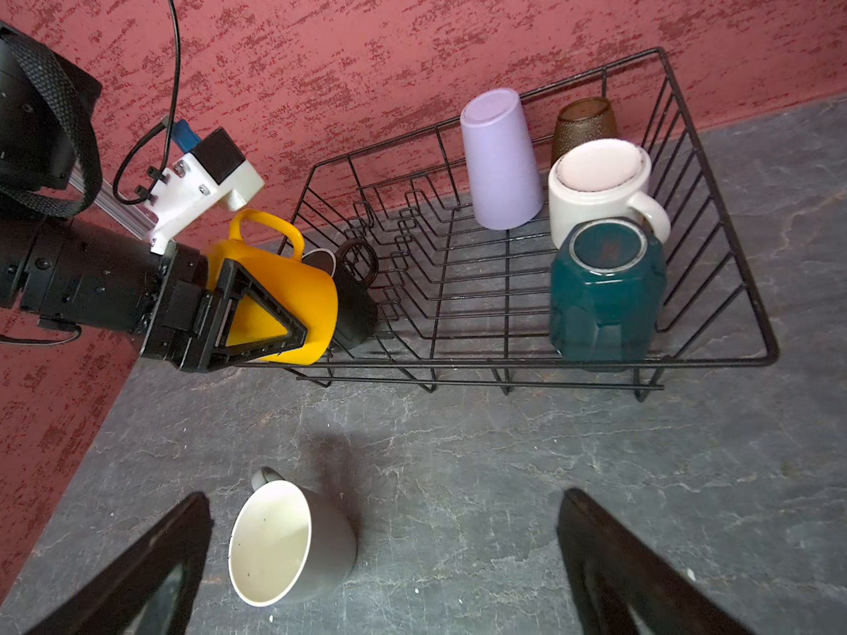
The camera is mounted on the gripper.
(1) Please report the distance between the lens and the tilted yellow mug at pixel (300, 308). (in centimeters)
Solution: approximately 27.5 cm
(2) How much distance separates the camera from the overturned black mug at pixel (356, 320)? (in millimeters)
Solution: approximately 429 mm
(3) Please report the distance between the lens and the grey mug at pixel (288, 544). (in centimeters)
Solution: approximately 33.3 cm
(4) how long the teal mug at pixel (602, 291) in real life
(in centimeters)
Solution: approximately 10.8 cm
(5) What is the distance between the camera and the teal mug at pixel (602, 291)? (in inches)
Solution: approximately 9.7 in
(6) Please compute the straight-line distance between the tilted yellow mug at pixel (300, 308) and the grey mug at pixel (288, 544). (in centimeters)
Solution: approximately 21.6 cm
